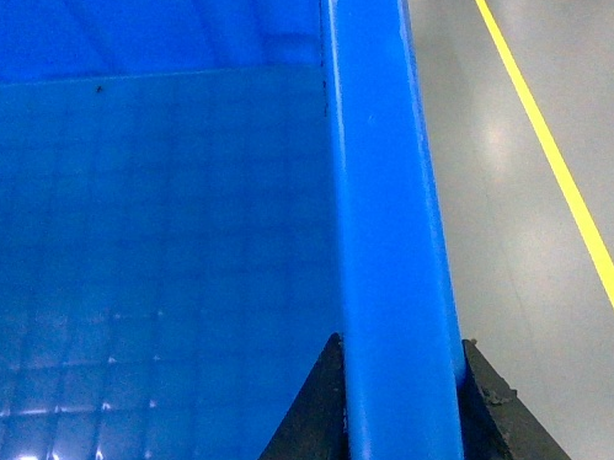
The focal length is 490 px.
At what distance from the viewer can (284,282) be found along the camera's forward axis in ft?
0.777

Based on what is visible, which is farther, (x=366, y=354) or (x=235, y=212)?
(x=235, y=212)

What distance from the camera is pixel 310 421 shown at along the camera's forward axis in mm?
72

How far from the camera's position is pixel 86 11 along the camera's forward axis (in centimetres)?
25.9

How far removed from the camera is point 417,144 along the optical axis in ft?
0.274

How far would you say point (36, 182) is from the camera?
0.928ft

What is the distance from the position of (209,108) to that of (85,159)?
0.241 ft

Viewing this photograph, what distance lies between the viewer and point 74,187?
27.8 cm

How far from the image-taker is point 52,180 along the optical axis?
0.282 m

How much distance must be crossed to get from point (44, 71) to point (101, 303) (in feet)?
0.493

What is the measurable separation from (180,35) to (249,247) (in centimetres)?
12.7

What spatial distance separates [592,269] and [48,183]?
4.844ft

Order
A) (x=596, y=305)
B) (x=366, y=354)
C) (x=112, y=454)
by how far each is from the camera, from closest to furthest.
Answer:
1. (x=366, y=354)
2. (x=112, y=454)
3. (x=596, y=305)

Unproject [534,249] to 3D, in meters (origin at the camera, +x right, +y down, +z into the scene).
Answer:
(0.693, 0.058, 1.448)

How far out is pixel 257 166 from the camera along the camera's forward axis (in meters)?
0.266

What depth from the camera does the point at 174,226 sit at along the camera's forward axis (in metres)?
0.262

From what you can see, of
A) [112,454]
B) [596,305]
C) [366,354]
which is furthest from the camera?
[596,305]

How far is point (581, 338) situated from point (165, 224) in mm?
1294

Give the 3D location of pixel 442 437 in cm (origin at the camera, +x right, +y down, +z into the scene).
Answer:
(1.9, 2.9, 6.8)

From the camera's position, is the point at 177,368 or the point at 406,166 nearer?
the point at 406,166

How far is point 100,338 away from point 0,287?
6.4 cm

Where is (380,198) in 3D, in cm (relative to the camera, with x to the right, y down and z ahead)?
(1.2, -0.5, 8.0)

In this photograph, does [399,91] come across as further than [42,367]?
No
